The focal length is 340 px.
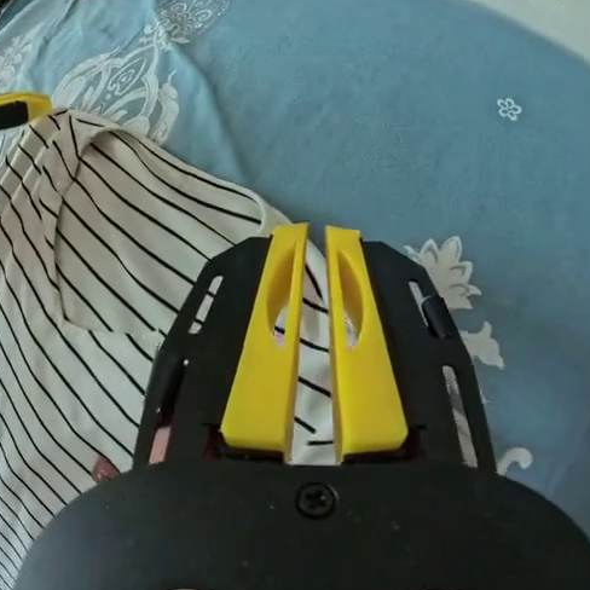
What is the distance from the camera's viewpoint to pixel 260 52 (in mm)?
296

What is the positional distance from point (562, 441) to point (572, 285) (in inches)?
4.73

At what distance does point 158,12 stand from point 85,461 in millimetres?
539

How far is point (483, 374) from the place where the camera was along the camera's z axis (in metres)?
0.22

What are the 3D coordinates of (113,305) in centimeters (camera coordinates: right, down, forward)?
(-15.6, 1.3, 27.0)

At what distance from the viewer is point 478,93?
0.808 feet

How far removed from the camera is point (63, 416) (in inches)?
10.13

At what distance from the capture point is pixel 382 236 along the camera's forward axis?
0.798 feet

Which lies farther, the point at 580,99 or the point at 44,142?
the point at 44,142

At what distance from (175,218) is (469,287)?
0.24m

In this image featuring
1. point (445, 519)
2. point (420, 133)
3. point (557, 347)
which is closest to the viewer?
point (445, 519)

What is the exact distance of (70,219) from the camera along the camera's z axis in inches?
11.65

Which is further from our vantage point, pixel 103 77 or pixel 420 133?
pixel 103 77

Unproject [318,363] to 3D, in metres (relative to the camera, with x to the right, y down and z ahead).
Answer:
(0.015, 0.046, 0.226)

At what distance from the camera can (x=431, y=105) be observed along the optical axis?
0.830 feet

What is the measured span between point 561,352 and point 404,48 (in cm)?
31.1

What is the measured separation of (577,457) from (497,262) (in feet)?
0.55

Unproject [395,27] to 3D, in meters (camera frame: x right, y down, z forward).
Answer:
(0.105, -0.279, 0.274)

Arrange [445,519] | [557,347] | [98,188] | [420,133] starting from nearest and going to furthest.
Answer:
[445,519] < [557,347] < [420,133] < [98,188]

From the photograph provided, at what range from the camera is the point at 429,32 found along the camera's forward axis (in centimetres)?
26.6

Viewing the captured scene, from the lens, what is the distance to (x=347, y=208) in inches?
9.91

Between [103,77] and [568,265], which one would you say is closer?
[568,265]

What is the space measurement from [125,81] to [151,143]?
129 mm
